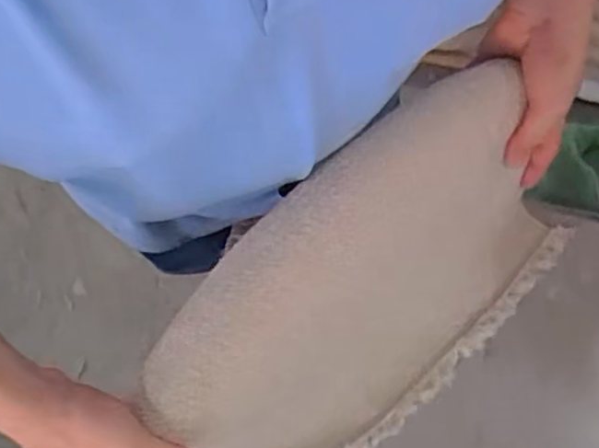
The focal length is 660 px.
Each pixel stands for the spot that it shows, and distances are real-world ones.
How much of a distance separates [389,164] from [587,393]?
1.088 feet

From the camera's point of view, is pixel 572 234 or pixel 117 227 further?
pixel 572 234

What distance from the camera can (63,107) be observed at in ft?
0.898

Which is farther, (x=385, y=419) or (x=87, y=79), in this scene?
(x=385, y=419)

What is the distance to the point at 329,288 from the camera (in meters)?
0.503

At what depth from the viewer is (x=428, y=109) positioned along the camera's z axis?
492 mm

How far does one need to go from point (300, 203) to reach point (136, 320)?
3.330 ft

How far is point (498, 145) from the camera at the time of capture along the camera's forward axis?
542 mm

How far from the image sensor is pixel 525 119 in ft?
1.754

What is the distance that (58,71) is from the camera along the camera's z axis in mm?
254

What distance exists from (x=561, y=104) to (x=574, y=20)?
6.2cm

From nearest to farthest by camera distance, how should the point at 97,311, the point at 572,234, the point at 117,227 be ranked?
1. the point at 117,227
2. the point at 572,234
3. the point at 97,311

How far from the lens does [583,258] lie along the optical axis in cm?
67.1

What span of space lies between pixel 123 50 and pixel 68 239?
128.3 cm

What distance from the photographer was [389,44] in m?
0.346

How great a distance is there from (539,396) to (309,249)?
32.1cm

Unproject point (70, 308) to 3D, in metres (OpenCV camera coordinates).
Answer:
(-0.492, 0.182, 1.397)

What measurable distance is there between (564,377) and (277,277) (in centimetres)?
34.6

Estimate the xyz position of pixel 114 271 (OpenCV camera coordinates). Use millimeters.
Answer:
(-409, 106, 1442)

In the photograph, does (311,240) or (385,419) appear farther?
(385,419)

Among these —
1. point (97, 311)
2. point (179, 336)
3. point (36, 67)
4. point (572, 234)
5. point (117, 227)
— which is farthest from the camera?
point (97, 311)

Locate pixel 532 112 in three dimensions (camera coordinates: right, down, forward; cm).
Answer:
(18.5, -8.9, 52.8)

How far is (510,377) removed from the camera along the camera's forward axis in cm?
64.9
